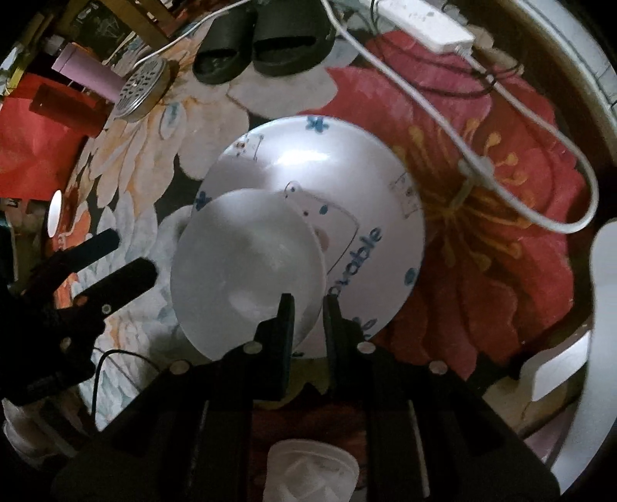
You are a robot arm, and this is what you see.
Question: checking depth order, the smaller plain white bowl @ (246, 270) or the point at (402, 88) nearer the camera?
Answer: The smaller plain white bowl @ (246, 270)

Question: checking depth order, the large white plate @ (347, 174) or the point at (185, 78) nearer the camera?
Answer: The large white plate @ (347, 174)

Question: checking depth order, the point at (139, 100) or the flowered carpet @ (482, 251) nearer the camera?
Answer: The flowered carpet @ (482, 251)

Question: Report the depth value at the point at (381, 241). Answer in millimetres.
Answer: 169 millimetres

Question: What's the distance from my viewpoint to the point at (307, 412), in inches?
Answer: 8.0 inches

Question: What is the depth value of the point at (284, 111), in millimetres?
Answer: 236 millimetres

